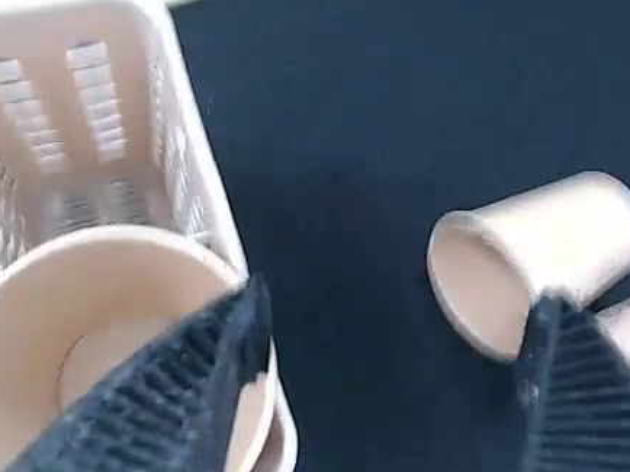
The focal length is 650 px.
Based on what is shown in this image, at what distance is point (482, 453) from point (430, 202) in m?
0.132

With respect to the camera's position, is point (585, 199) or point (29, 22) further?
point (585, 199)

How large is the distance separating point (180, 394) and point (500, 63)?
1.040 ft

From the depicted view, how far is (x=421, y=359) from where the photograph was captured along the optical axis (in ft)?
1.098

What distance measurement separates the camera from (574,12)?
15.07 inches

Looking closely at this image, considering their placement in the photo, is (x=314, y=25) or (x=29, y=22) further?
(x=314, y=25)

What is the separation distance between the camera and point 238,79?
1.080ft

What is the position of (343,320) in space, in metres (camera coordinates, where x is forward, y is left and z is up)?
(0.328, -0.014, -0.042)

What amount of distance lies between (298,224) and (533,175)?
0.138 m

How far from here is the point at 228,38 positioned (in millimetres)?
330

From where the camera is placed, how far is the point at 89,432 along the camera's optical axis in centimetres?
9.4

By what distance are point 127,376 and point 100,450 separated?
1.4cm

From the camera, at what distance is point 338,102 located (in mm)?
341

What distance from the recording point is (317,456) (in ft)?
1.043

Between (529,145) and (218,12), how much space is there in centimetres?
18.4

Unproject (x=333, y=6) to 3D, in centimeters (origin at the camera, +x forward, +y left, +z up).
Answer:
(34.6, -1.0, 12.2)

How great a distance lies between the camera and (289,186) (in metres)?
0.329

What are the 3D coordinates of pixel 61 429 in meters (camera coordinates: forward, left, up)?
(0.094, 0.036, -0.027)

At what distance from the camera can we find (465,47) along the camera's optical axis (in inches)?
14.28

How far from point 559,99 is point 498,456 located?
0.659ft
